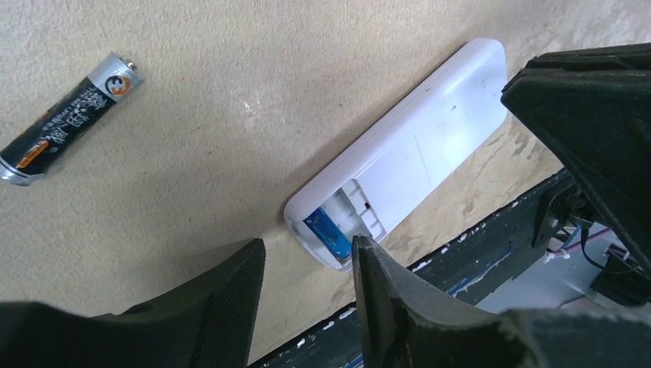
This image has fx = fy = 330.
Question: Where in the image can you see a black battery? If something is missing from the image, reply 'n/a'.
Answer: (69,119)

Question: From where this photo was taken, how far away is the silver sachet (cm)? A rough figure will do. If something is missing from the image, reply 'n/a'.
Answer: n/a

Question: What's farther from the viewpoint: pixel (465,185) or pixel (324,200)?
Answer: Pixel (465,185) is the more distant one.

Question: Do you see a blue battery anywhere? Reply YES or NO.
Answer: YES.

